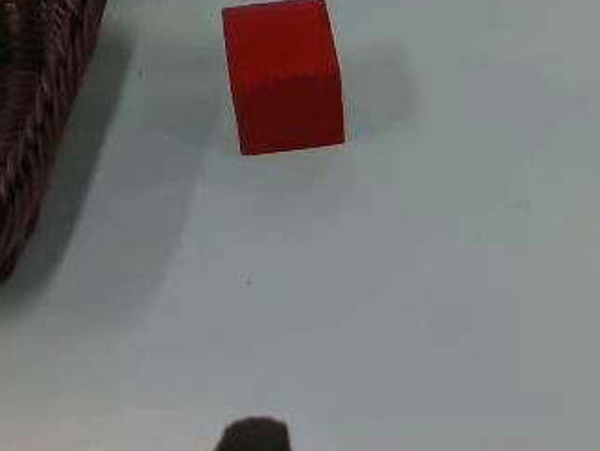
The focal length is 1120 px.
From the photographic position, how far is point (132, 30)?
0.578 meters

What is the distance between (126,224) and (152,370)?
0.077 m

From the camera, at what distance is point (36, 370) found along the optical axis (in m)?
0.454

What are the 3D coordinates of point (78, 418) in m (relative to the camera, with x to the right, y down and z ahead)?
(-0.085, 0.074, 0.439)

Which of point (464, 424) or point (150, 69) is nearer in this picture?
point (464, 424)

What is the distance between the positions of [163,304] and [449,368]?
0.121 m

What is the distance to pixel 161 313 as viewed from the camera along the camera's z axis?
1.530ft

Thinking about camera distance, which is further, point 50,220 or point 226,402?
point 50,220

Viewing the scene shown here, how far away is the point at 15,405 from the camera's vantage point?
0.445 metres

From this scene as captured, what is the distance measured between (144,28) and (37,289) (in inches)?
6.45

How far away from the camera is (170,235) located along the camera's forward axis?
491 millimetres

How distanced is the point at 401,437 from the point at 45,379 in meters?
0.142

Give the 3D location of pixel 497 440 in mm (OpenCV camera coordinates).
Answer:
(73, 80, 419)

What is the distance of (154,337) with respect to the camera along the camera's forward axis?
46.0 centimetres

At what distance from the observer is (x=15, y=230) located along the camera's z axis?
44.2 cm

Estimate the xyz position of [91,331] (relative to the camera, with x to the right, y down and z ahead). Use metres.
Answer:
(-0.085, 0.043, 0.464)

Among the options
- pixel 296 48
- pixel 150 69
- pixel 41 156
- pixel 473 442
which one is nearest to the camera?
pixel 473 442

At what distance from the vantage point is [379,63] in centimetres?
55.0

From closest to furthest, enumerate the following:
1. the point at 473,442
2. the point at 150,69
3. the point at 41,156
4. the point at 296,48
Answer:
the point at 473,442
the point at 41,156
the point at 296,48
the point at 150,69

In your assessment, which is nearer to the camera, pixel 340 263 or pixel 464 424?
pixel 464 424

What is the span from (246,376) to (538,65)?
21.6 centimetres

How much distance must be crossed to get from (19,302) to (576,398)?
0.230 meters

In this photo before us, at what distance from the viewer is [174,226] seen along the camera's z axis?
49.5 centimetres
